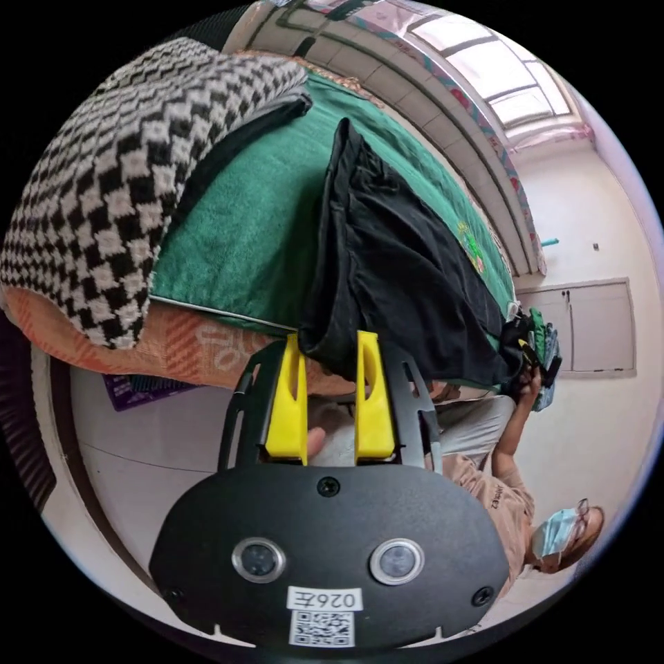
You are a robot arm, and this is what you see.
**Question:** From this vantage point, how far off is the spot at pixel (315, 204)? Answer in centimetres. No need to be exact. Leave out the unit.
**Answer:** 23

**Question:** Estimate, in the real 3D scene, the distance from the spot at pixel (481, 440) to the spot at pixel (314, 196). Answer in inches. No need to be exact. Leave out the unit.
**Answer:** 34

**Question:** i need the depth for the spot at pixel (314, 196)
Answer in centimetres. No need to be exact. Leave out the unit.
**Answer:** 23

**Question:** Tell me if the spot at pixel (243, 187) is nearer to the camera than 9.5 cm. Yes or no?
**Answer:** no

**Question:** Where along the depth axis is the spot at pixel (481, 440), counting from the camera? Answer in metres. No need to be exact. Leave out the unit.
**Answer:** 0.53

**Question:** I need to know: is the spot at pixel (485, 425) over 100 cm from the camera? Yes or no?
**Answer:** no

